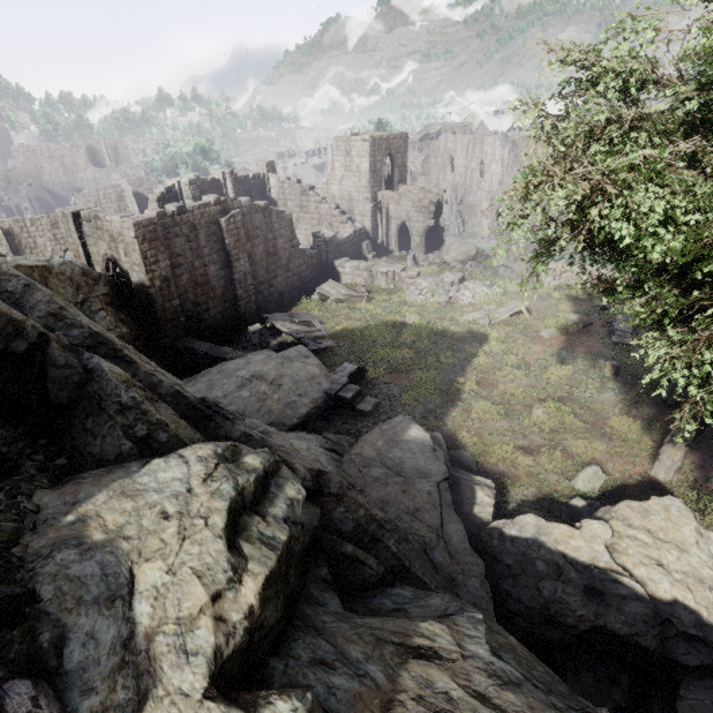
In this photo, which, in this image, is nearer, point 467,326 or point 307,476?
point 307,476

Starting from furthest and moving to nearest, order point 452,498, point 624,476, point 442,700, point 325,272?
point 325,272
point 624,476
point 452,498
point 442,700

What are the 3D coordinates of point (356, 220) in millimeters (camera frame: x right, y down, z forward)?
(19, -12865, 40548)

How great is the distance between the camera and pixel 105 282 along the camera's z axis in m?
18.5

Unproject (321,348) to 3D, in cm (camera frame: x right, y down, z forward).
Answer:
(-176, -43, 2186)

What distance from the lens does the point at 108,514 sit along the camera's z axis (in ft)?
16.5

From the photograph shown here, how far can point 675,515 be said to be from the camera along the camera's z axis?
8670 millimetres

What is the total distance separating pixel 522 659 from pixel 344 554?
2663mm

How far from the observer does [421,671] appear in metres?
4.33

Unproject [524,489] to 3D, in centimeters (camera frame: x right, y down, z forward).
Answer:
(493, 389, 1260)

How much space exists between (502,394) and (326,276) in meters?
19.1

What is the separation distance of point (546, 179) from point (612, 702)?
959 centimetres

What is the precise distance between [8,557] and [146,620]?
183cm

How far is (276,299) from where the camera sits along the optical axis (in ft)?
93.2

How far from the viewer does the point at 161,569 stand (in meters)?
4.37

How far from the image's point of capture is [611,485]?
12.4m

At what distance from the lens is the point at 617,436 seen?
1407cm

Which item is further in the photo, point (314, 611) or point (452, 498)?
point (452, 498)

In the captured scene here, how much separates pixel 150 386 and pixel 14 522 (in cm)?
456

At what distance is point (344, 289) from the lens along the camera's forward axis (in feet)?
96.1

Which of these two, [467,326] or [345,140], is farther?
[345,140]

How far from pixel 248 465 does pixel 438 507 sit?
229 inches

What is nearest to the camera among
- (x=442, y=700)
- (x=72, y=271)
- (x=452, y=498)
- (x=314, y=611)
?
(x=442, y=700)
